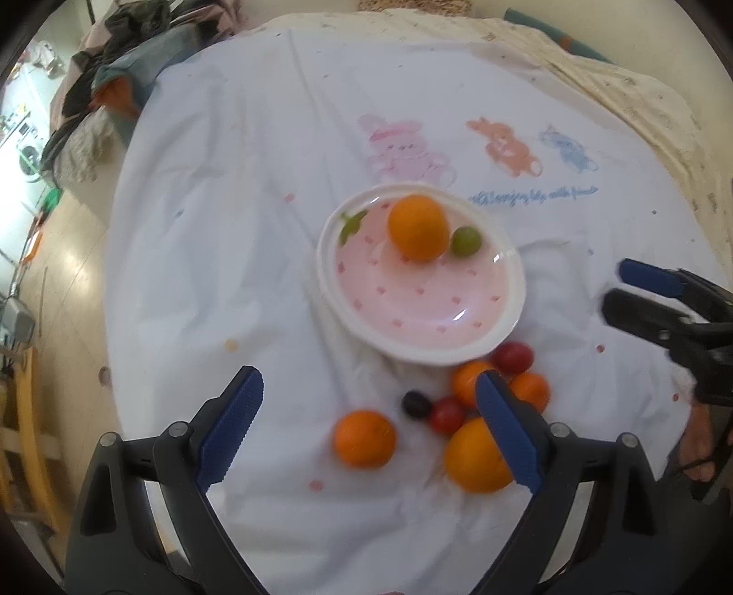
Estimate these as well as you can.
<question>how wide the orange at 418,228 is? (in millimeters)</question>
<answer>Probably around 54 millimetres.</answer>
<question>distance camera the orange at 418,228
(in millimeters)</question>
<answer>It's about 239 millimetres away.</answer>
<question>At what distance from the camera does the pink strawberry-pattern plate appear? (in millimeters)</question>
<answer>253 millimetres from the camera.</answer>
